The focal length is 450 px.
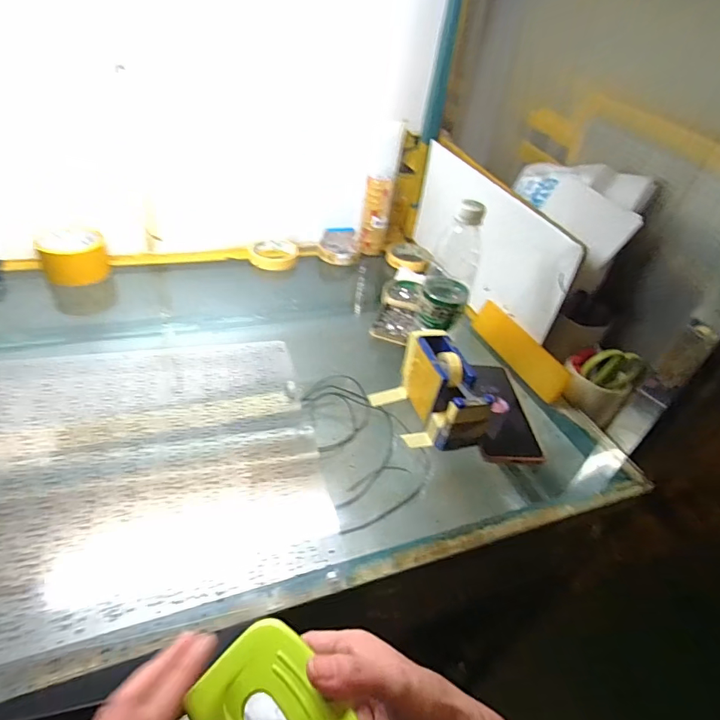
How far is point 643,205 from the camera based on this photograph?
615mm

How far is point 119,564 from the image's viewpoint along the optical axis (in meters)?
0.373

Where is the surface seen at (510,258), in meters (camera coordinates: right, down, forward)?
(0.228, -0.155, 0.684)

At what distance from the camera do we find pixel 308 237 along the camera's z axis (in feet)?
3.229

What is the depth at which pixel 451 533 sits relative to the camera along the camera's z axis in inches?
17.53

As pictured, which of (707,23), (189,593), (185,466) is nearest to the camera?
(189,593)

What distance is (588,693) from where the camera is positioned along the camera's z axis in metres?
0.806

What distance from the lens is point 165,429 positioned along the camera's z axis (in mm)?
490

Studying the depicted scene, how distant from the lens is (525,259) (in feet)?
2.138

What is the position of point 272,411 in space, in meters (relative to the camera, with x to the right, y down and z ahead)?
(-0.104, 0.061, 0.531)

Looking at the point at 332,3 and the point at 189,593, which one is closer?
the point at 189,593

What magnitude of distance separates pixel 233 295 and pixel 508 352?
0.551m

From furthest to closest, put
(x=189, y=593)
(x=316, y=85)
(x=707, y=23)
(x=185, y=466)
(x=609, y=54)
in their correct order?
(x=316, y=85) → (x=609, y=54) → (x=707, y=23) → (x=185, y=466) → (x=189, y=593)

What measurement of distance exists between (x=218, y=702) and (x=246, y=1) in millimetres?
987

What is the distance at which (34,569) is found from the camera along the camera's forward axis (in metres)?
0.359

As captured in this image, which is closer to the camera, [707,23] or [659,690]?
[707,23]

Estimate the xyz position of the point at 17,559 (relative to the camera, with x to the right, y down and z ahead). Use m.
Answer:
(-0.281, 0.163, 0.363)

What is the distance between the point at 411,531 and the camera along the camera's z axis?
2.057 feet

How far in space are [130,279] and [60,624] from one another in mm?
596

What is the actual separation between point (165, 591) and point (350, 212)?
77.3 centimetres

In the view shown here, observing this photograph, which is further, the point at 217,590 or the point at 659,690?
the point at 659,690

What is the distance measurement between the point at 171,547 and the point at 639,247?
69.5cm

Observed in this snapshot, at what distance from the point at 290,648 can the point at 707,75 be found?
0.725m
